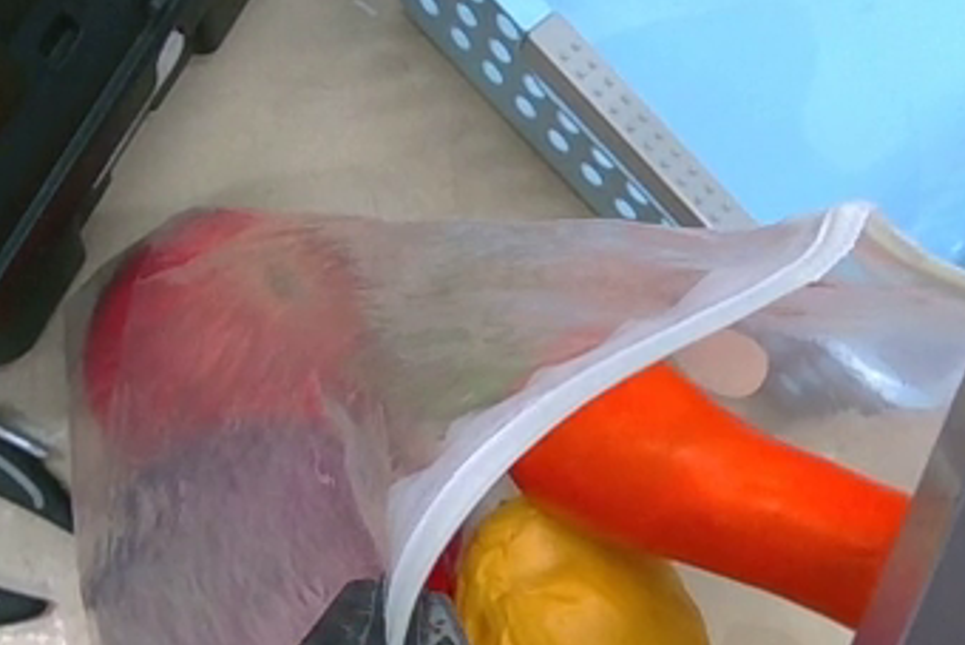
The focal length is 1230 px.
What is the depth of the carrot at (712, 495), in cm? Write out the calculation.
True size: about 2.8 cm
Opposite edges: (677, 562), (749, 426)
Size in the image = sqrt((749 - 677)^2 + (562 - 426)^2) = 154 px
Distance from the camera = focal length * true size / size in the image = 1230 * 2.8 / 154 = 22.4 cm
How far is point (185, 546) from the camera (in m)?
0.25
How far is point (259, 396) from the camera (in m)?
0.22
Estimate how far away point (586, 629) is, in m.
0.26
